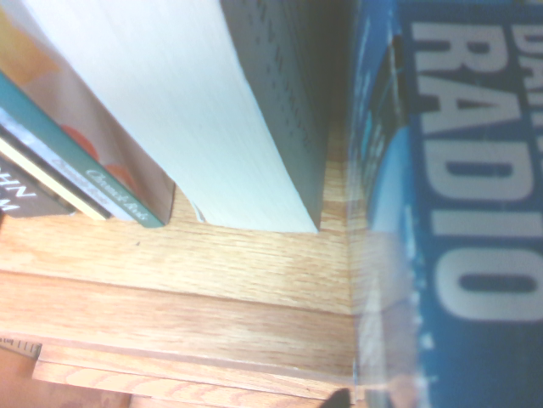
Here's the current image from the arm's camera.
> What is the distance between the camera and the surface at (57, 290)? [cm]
17.0 cm
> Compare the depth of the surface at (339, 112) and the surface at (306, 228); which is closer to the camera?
the surface at (306, 228)
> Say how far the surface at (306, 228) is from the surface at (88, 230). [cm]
7.5 cm
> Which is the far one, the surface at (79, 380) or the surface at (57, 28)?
the surface at (79, 380)
